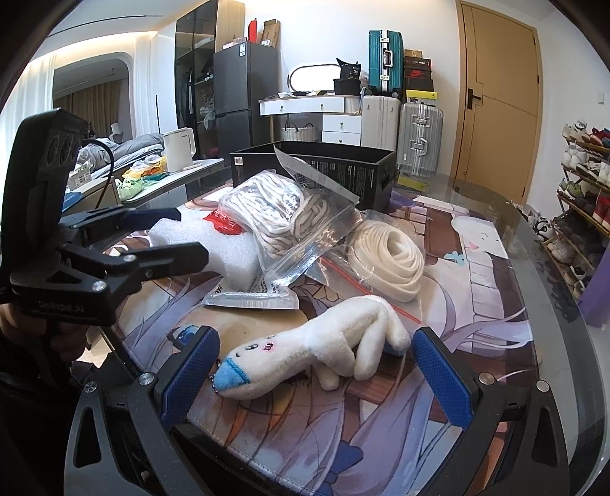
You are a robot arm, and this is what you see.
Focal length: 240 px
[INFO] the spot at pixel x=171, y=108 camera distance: 2120 millimeters
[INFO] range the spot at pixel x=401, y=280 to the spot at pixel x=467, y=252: 125 millimeters
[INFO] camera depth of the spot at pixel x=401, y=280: 147 millimeters
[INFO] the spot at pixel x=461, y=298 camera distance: 157 millimeters
